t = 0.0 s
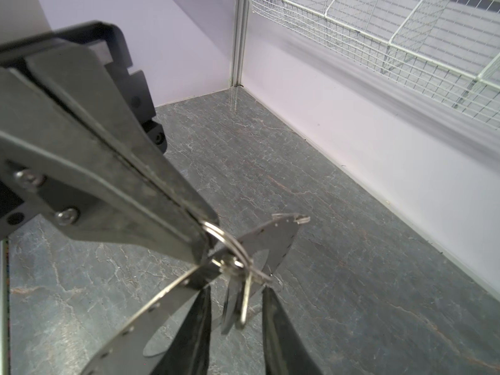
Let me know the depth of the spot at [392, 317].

about 15.0 inches

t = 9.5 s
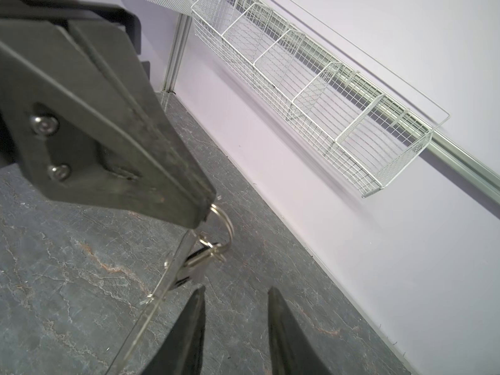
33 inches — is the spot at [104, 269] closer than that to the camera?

yes

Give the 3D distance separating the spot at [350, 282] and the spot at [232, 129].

about 22.1 inches

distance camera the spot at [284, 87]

about 22.5 inches

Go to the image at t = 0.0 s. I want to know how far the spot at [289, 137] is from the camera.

about 25.5 inches

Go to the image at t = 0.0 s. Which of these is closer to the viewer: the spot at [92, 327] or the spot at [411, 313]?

the spot at [92, 327]

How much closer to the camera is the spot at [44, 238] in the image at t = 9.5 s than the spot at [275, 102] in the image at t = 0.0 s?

15.9 inches

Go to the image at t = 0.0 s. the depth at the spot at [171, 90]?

about 28.3 inches

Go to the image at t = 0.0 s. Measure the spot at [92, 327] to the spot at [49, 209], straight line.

about 12.9 inches

